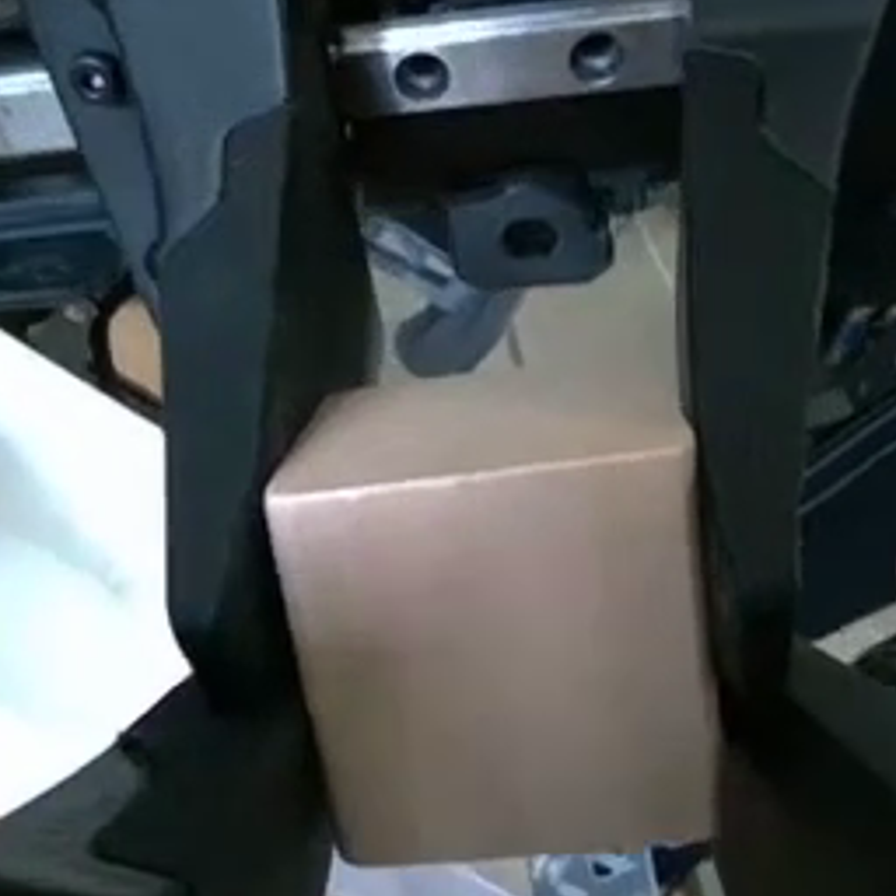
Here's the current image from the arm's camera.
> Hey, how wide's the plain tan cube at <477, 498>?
3.1 centimetres
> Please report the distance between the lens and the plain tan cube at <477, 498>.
8.5 centimetres
